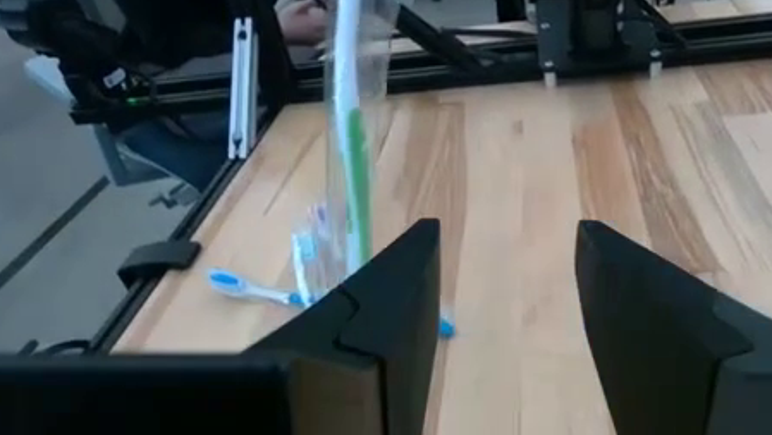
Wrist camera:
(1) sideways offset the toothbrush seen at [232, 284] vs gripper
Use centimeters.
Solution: left: 16.7
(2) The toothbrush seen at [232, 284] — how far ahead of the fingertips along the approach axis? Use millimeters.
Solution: 235
